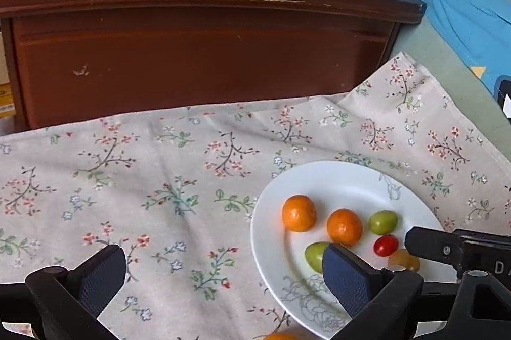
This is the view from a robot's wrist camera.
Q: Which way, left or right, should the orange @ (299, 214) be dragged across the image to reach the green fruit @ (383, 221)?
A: Right.
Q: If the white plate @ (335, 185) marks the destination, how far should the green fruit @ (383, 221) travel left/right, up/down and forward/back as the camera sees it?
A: Left by 3.5cm / up by 3.2cm / forward by 4.5cm.
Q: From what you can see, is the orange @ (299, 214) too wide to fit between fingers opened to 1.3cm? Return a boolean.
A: True
